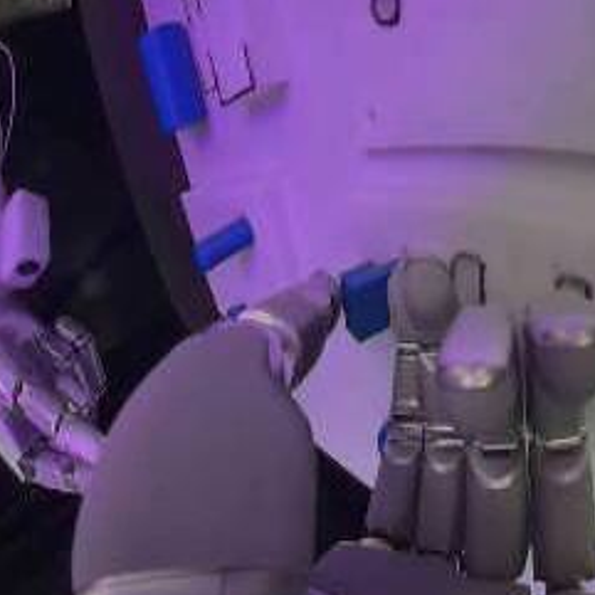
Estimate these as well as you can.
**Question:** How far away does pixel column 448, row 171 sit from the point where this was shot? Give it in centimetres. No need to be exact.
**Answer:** 11 centimetres.

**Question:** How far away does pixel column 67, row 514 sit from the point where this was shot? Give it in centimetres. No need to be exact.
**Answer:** 77 centimetres.

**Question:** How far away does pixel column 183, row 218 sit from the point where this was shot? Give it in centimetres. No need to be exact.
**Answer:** 38 centimetres.

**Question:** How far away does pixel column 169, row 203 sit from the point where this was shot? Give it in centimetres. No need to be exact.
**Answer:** 40 centimetres.

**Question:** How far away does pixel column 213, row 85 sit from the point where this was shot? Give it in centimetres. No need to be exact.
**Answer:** 20 centimetres.

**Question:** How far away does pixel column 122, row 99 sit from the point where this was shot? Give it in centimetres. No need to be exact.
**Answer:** 42 centimetres.

